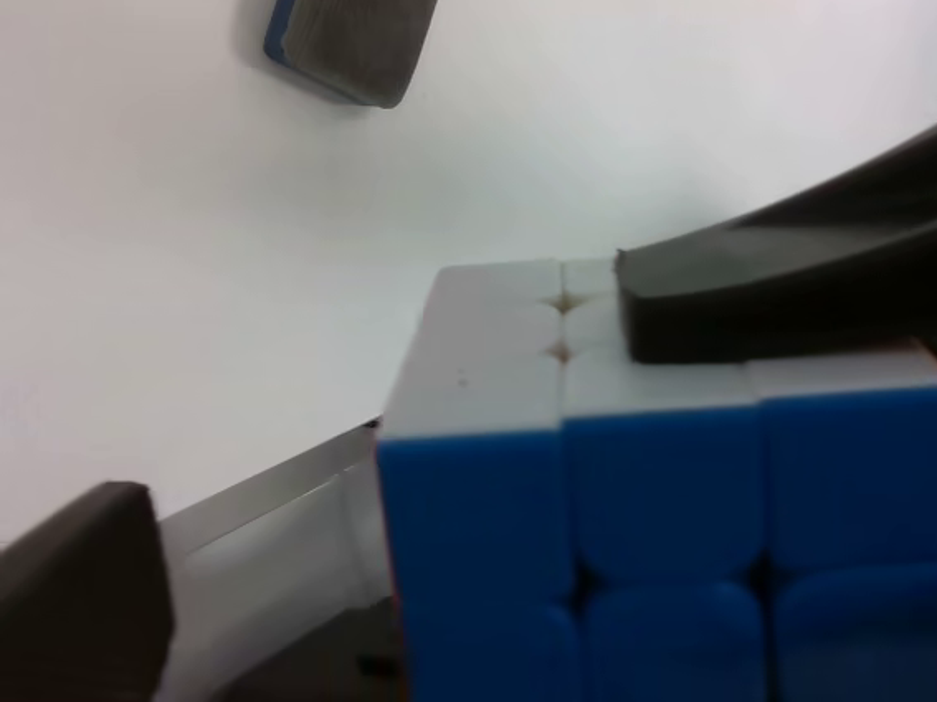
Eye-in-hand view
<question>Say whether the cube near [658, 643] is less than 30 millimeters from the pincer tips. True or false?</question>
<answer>True.</answer>
